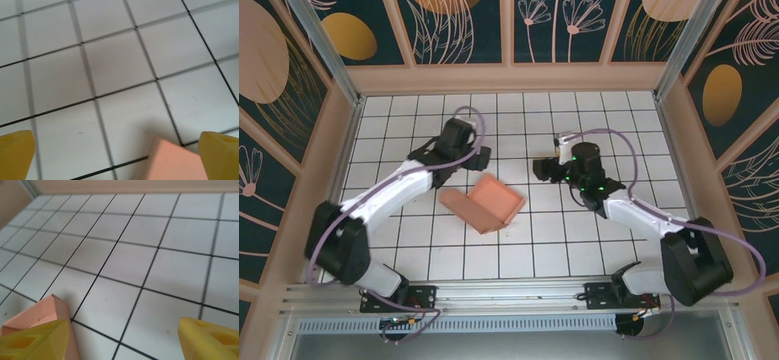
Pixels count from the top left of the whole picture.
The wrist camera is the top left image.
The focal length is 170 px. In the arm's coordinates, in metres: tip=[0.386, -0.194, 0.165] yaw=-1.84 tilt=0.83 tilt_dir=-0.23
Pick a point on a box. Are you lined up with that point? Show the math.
Box: at (174, 163)
Going straight down, the gripper lands at: (119, 141)
Offset right in the image ≈ 0.071 m
Offset up in the image ≈ -0.026 m
Image right, in the arm's axes = (cos(yaw), sin(yaw)) = (cos(-1.84), sin(-1.84)) = (-0.266, -0.964)
Image up, in the arm's axes = (-sin(yaw), cos(yaw)) = (0.964, -0.266)
Move = offset right × image right + offset up × image up = 0.071 × (-0.266, -0.964) + (-0.026) × (0.964, -0.266) = (-0.044, -0.062) m
New position = tip + move = (0.386, -0.194) + (-0.044, -0.062) = (0.342, -0.256) m
Distance to move = √((-0.044)² + (-0.062)²) = 0.076 m
Lined up (within 0.02 m)? 0.076 ≥ 0.02, so no
